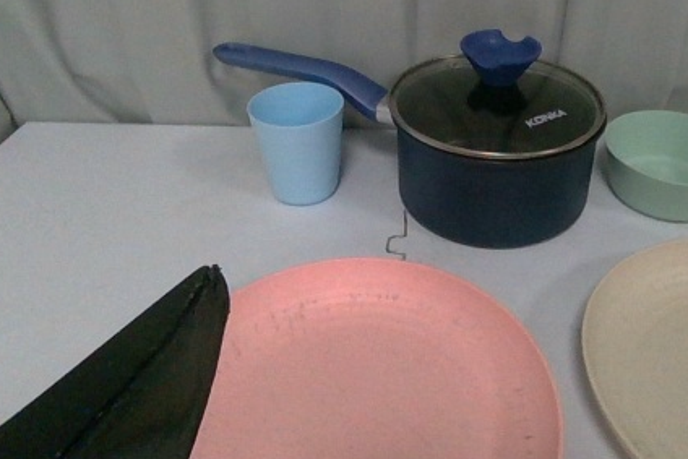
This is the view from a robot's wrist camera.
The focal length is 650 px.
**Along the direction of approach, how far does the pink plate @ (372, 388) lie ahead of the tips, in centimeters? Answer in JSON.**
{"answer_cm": 17.9}

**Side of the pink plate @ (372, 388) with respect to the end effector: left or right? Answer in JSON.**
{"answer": "left"}

